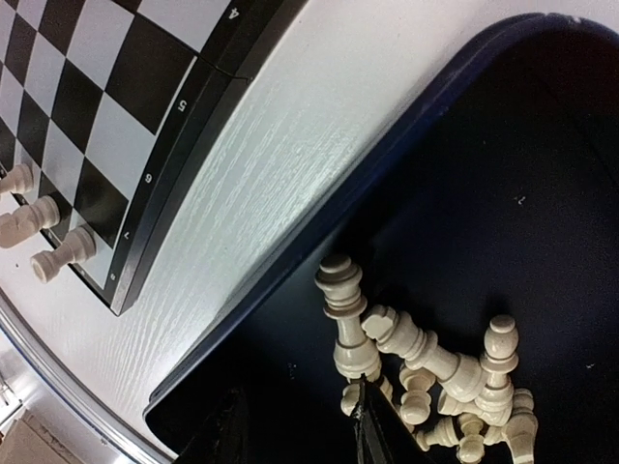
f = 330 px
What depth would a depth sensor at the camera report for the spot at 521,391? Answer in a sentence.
I'd estimate 11.3 centimeters.
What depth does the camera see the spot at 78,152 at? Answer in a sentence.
The spot at 78,152 sits about 11.9 centimeters away.
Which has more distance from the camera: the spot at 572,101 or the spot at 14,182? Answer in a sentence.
It's the spot at 14,182.
